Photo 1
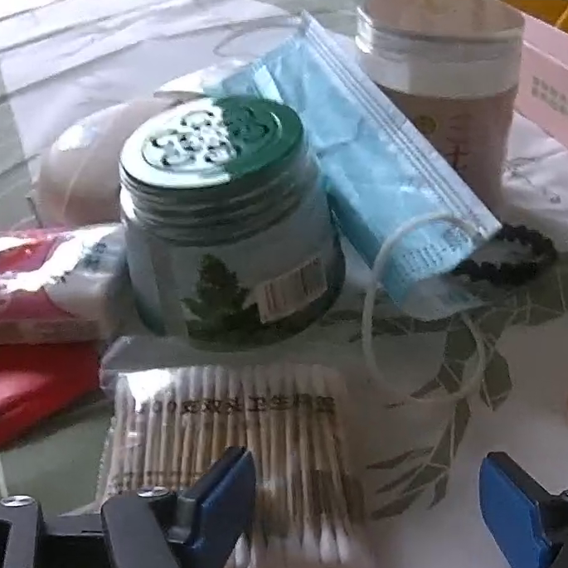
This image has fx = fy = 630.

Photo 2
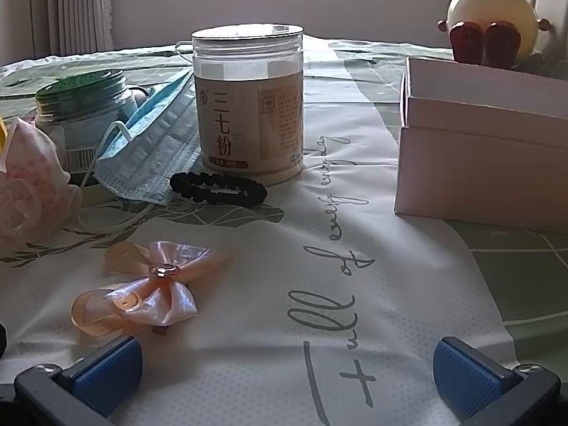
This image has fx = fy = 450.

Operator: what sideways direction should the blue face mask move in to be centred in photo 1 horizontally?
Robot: Left.
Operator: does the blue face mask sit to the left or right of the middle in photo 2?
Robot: Left.
